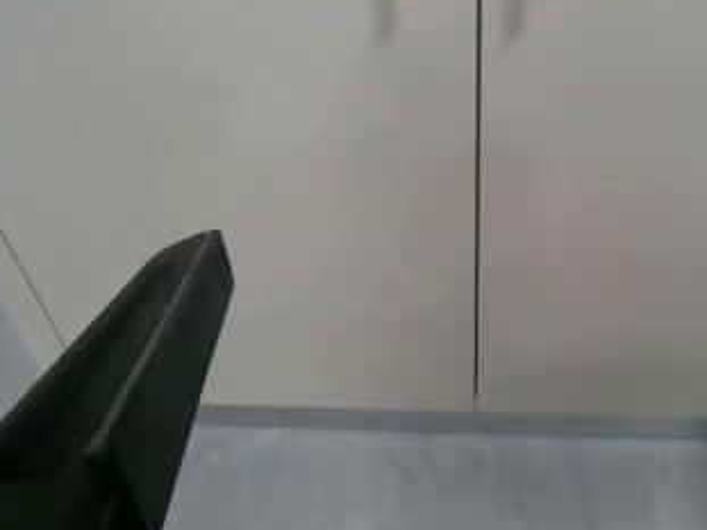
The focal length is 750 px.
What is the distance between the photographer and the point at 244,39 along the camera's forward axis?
1.636 ft

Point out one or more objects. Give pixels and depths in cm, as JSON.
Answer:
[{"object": "cupboard doors", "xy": [183, 94], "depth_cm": 53.7}]

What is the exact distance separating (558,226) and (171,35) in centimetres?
31.1

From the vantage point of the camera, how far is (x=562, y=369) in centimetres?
69.9

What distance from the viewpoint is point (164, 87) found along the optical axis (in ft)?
1.76

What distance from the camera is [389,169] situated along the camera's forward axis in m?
0.56

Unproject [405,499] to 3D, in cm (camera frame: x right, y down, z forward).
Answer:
(6.0, 26.7, 83.0)

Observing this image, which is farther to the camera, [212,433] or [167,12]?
[212,433]

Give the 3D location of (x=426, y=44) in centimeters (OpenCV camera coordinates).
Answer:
(4.8, -14.3, 47.9)

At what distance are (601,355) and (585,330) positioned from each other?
4.0cm

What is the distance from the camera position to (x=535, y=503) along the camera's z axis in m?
0.80

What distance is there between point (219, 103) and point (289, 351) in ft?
0.92

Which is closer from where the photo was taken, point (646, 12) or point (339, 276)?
point (646, 12)

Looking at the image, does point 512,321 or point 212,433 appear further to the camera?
point 212,433

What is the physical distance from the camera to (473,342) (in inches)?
26.98

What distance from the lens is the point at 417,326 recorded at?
0.68 meters

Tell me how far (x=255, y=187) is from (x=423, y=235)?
137 mm

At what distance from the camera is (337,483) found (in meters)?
0.86
